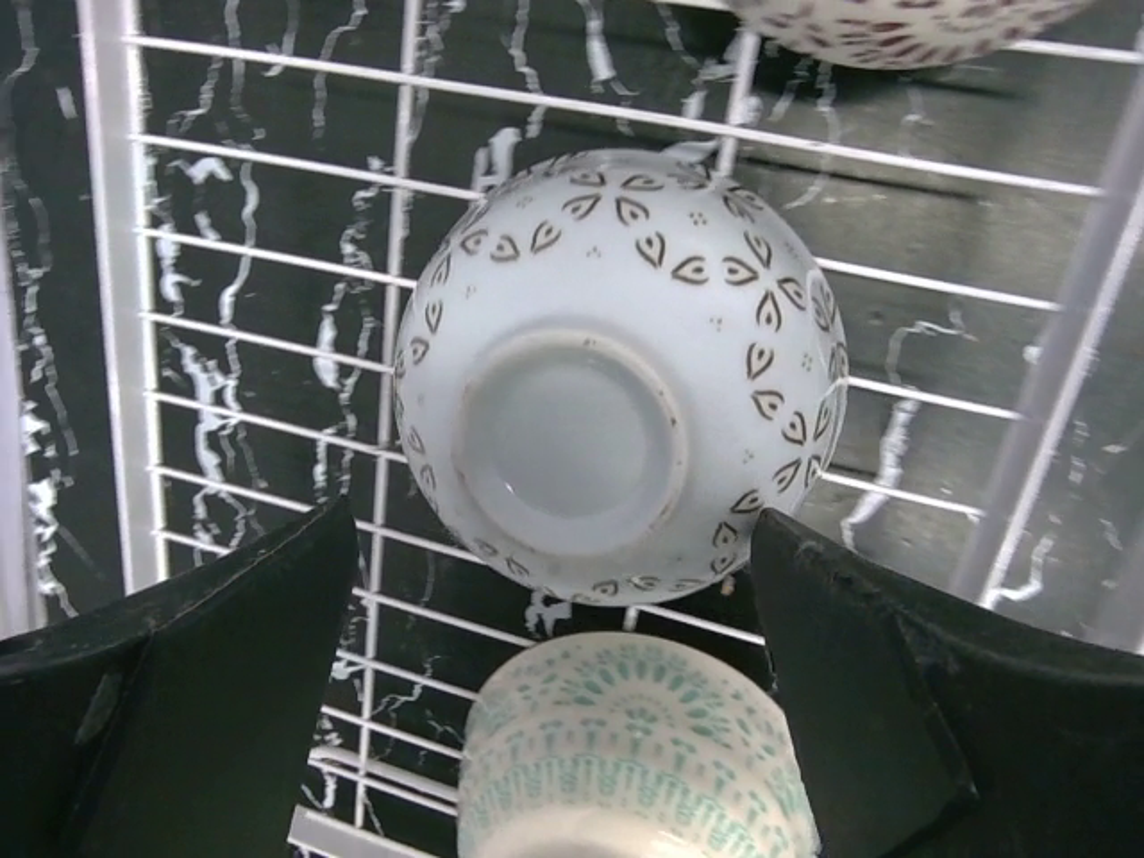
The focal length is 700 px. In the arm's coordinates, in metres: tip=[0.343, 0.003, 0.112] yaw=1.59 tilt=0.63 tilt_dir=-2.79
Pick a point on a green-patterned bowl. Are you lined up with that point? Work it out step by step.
Green-patterned bowl: pixel (626, 751)
Where the gripper would land if lowered vertically: (550, 522)
Error right in the picture ~ 0.016 m
Error up in the picture ~ -0.068 m
Picture right, in the arm's axes = (cos(yaw), sin(yaw)) = (cos(1.59), sin(1.59)) = (-0.019, 1.000)
Picture up, in the arm's axes = (-sin(yaw), cos(yaw)) = (-1.000, -0.019)
Move = error right * picture right + error up * picture up = 0.016 * (-0.019, 1.000) + (-0.068) * (-1.000, -0.019) = (0.068, 0.017) m
New position = tip + move = (0.343, 0.003) + (0.068, 0.017) = (0.411, 0.020) m
Distance to move = sqrt(0.068**2 + 0.017**2) = 0.070 m
Lined up (within 0.02 m)? 0.070 >= 0.02, so no
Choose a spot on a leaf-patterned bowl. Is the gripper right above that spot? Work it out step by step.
Leaf-patterned bowl: pixel (617, 420)
Where the gripper would land if lowered vertically: (550, 522)
Error right in the picture ~ 0.014 m
Error up in the picture ~ 0.025 m
Picture right, in the arm's axes = (cos(yaw), sin(yaw)) = (cos(1.59), sin(1.59)) = (-0.019, 1.000)
Picture up, in the arm's axes = (-sin(yaw), cos(yaw)) = (-1.000, -0.019)
Move = error right * picture right + error up * picture up = 0.014 * (-0.019, 1.000) + 0.025 * (-1.000, -0.019) = (-0.025, 0.014) m
New position = tip + move = (0.343, 0.003) + (-0.025, 0.014) = (0.318, 0.017) m
Distance to move = sqrt((-0.025)**2 + 0.014**2) = 0.029 m
Lined up (within 0.02 m)? 0.029 >= 0.02, so no
